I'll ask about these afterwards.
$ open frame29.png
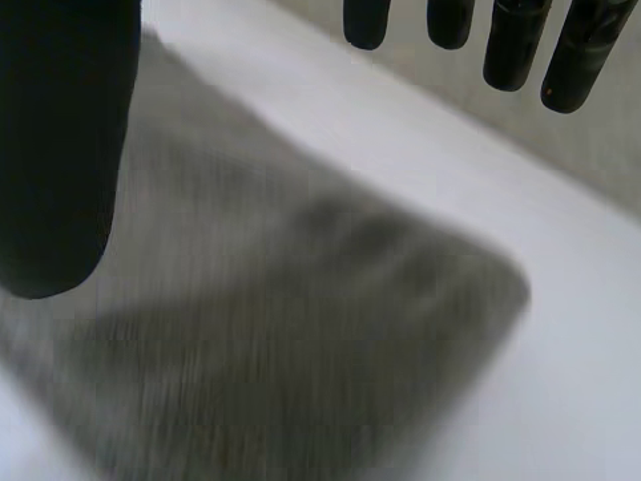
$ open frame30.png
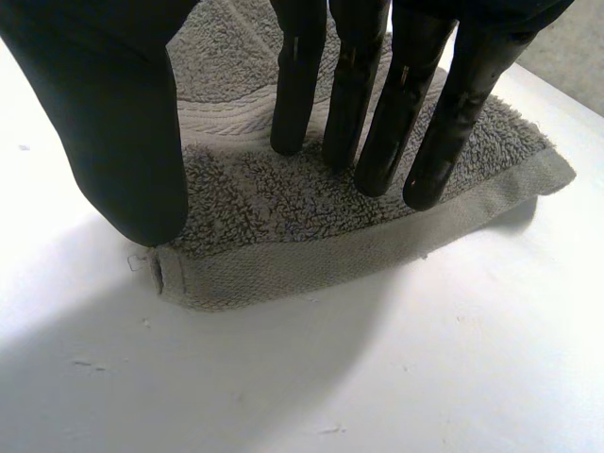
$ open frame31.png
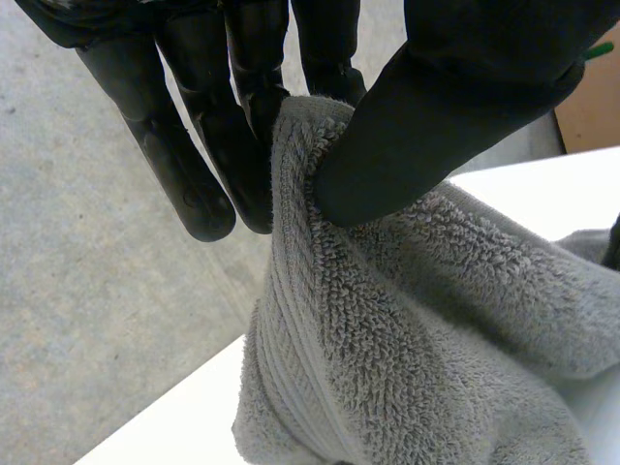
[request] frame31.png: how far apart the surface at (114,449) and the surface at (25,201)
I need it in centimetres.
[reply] 39.0 centimeters
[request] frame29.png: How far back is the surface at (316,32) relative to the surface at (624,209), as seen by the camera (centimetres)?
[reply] 18.0 centimeters
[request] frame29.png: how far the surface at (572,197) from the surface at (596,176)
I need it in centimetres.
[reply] 5.2 centimeters
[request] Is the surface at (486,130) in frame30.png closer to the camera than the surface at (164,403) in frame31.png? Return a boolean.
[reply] true
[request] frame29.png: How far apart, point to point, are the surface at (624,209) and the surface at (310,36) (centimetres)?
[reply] 46.9 centimeters
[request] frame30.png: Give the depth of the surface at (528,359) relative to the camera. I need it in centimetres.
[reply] 13.8 centimeters
